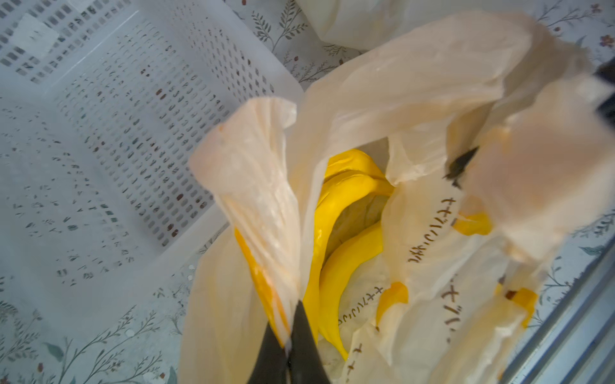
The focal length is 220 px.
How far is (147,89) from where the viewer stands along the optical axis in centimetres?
29.1

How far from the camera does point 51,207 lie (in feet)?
0.72

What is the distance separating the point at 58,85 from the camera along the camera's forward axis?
279mm

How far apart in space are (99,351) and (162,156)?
236mm

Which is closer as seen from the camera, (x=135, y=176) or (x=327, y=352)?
(x=327, y=352)

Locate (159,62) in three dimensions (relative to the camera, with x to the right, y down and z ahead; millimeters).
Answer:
(-181, -163, 294)

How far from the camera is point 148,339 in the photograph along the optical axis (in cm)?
25.9

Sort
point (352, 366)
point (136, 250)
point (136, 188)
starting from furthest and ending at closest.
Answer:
point (136, 188)
point (136, 250)
point (352, 366)

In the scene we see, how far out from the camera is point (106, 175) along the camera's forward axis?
0.912ft

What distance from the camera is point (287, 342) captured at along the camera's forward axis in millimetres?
69

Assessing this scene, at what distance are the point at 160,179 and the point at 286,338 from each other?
0.890 ft

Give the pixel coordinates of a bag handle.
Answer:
[252,198]

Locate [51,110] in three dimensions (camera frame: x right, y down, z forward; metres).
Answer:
(-0.322, -0.101, 0.286)

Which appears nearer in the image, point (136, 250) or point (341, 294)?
point (341, 294)

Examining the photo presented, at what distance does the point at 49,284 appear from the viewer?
175mm

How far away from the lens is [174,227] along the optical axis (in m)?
0.27

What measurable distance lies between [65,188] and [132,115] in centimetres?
11.1

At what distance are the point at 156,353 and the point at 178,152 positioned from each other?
0.759 ft
